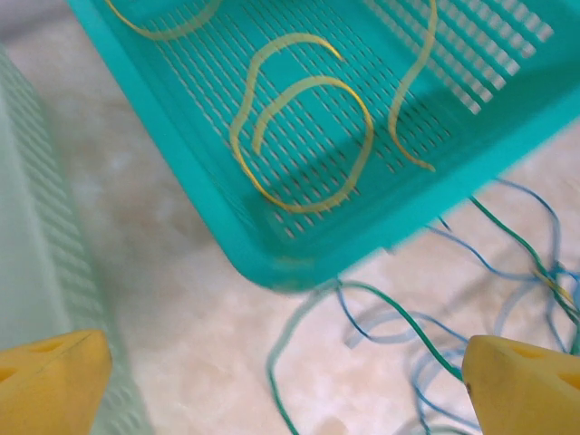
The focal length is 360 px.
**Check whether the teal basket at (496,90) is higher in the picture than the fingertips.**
yes

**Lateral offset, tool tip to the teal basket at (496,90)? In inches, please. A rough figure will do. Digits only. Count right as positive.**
6

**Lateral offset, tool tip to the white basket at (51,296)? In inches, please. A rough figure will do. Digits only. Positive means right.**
-4

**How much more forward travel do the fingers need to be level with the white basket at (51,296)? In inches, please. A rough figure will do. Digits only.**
3

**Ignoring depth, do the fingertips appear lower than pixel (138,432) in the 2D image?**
no

